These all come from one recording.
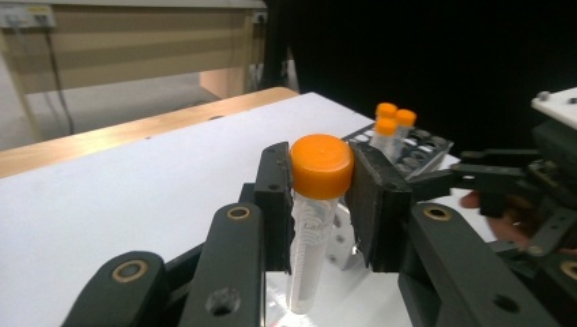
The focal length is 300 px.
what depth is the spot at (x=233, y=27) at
5.5 feet

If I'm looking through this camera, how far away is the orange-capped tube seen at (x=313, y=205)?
0.3 feet

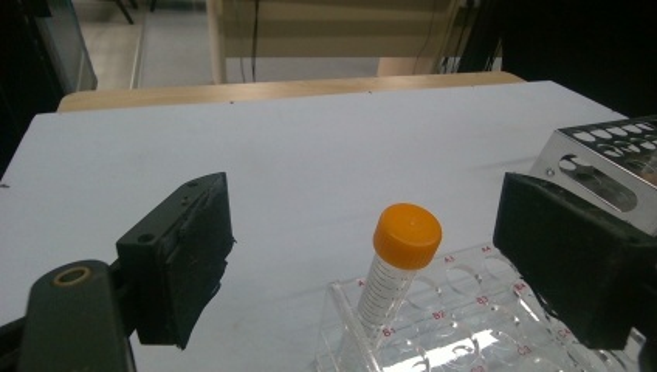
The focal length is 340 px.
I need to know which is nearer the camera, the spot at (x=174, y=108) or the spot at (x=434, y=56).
the spot at (x=174, y=108)

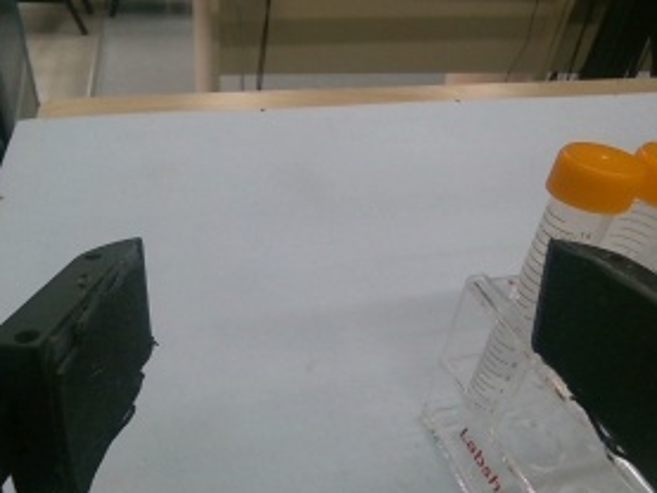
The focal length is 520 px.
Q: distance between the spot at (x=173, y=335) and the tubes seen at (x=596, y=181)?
0.6 feet

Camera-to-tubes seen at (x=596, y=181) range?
0.4 feet

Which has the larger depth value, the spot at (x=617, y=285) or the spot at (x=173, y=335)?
the spot at (x=173, y=335)

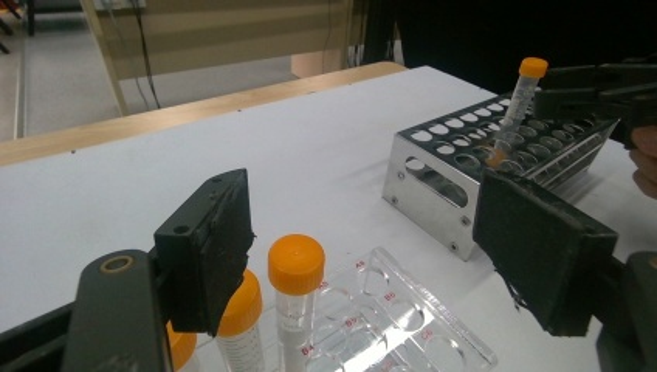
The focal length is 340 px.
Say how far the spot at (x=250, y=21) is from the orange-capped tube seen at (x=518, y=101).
4.8 feet

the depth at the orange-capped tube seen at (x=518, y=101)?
1.0 feet

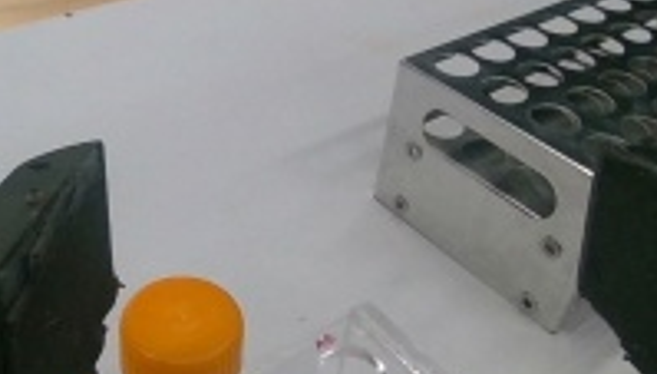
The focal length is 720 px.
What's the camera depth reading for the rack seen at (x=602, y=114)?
0.9 feet

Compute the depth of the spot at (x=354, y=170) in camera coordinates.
1.2 feet

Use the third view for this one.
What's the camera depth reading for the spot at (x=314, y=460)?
0.6 feet

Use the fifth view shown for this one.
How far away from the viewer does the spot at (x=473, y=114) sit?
0.9 feet

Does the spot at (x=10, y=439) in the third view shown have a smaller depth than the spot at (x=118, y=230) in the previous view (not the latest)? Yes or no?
yes

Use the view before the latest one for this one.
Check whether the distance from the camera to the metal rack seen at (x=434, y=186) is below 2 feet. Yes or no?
yes

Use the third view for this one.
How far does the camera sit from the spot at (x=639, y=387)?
0.3 feet

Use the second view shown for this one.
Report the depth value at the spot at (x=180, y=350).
0.6 feet

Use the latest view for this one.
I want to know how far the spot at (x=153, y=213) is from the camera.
1.0 feet

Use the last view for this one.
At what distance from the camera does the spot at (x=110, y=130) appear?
1.2 feet

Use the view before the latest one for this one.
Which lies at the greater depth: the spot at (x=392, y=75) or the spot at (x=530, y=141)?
the spot at (x=392, y=75)

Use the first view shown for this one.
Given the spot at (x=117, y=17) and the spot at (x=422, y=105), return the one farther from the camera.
the spot at (x=117, y=17)

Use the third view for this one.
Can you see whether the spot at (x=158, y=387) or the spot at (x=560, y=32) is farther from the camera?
the spot at (x=560, y=32)

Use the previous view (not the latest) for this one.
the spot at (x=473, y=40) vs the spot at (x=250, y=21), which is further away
the spot at (x=250, y=21)

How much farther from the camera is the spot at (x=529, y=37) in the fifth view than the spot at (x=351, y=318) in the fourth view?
0.5 feet

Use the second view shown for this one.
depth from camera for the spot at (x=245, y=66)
5.1 feet

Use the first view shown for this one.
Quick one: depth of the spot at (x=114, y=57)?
4.5 feet

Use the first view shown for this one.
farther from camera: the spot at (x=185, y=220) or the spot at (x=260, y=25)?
the spot at (x=260, y=25)

